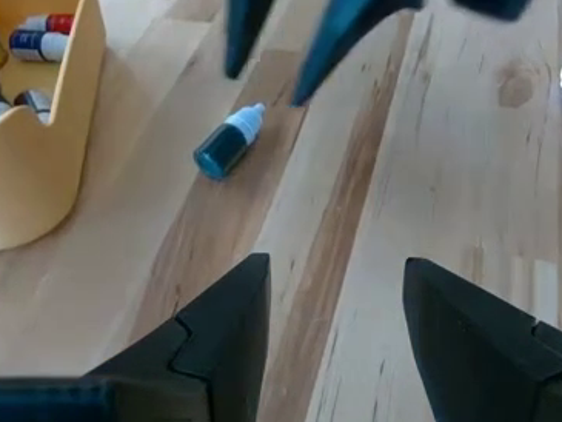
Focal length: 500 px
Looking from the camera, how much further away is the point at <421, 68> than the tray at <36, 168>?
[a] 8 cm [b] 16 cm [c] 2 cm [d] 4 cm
a

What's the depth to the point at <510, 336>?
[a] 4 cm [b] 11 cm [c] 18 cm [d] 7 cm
d

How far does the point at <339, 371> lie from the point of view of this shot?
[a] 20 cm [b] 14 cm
a

